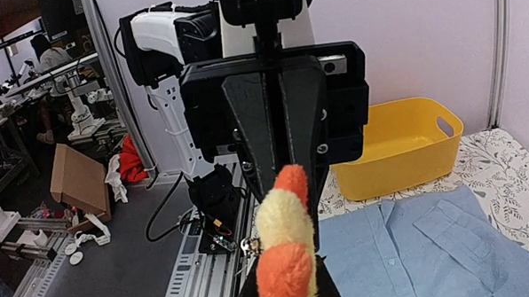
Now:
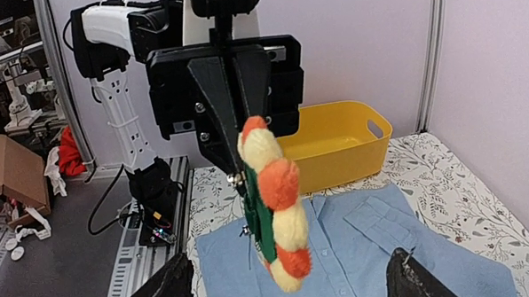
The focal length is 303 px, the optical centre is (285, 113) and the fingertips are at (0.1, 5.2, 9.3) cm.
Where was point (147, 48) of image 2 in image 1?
[195, 57]
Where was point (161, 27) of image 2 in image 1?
[208, 34]
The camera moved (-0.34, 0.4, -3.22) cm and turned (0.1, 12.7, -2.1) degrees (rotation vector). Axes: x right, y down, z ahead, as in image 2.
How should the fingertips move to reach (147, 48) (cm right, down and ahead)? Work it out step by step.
In image 1: (195, 57)
Lens distortion: too large to triangulate
Depth ~ 27.8 cm
Right of the camera ~ -13.8 cm
Down from the camera ~ -6.5 cm
Offset = (right, down, depth) - fingertips = (-13.8, -6.5, 27.8) - (0.1, 5.2, 9.3) = (-13.9, -11.7, 18.5) cm
Between the fingers? no
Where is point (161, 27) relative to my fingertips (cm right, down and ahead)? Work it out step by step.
In image 1: (208, 34)
Lens distortion: too large to triangulate
Depth ~ 26.6 cm
Right of the camera ~ -11.9 cm
Down from the camera ~ -8.2 cm
Offset = (right, down, depth) - fingertips = (-11.9, -8.2, 26.6) - (0.1, 5.2, 9.3) = (-12.0, -13.4, 17.3) cm
Between the fingers? no
